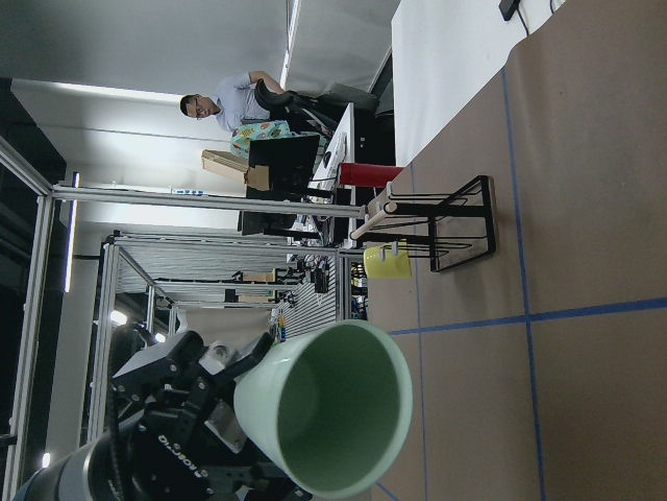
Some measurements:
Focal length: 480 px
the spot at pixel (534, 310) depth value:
670 mm
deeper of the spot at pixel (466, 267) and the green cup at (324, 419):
The spot at pixel (466, 267)
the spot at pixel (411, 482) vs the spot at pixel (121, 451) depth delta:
779 mm
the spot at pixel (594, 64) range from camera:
569 mm
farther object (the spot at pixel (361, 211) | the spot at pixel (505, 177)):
The spot at pixel (361, 211)
